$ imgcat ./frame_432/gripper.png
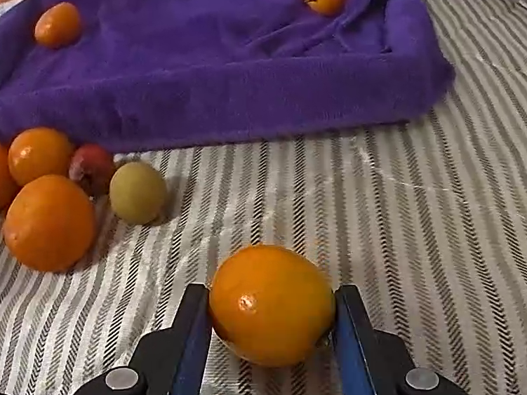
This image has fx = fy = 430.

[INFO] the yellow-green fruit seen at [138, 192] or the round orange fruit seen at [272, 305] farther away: The yellow-green fruit
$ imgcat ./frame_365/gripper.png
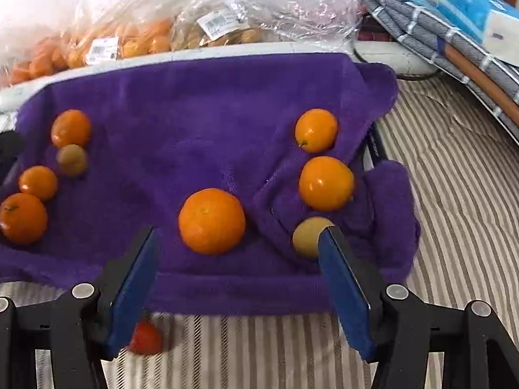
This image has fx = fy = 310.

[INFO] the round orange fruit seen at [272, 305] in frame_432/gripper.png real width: 0.03 m
